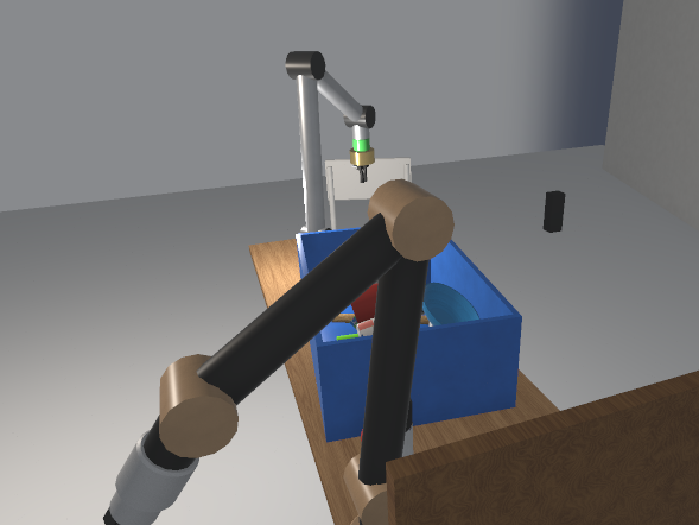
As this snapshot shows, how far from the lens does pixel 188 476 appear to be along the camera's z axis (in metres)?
0.63

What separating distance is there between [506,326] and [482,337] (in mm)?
52

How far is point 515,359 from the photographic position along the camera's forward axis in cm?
106.7

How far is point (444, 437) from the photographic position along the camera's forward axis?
3.453ft

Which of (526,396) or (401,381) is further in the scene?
(526,396)

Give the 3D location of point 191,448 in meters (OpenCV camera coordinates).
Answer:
(-0.164, 0.195, 0.588)

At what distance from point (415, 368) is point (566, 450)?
0.58m

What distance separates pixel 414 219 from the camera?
600mm

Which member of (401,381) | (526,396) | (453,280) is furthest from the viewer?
(453,280)

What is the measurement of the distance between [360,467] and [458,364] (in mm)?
355

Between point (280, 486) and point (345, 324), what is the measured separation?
77.0 cm

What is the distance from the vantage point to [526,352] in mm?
2523

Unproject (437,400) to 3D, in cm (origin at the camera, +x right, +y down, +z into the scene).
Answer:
(17.7, 27.9, 107.5)

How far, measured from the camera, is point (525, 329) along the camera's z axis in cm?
270.9

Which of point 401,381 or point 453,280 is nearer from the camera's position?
point 401,381

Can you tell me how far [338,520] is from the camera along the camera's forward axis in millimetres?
898

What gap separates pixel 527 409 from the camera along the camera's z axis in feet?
3.63

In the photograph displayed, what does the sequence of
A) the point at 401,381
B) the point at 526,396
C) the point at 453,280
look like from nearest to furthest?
the point at 401,381 < the point at 526,396 < the point at 453,280

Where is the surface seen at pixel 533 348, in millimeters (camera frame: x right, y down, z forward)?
(892, 419, 2545)

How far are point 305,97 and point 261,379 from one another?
1.08m

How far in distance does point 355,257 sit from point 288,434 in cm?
169.2

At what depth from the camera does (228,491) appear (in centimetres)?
190.6
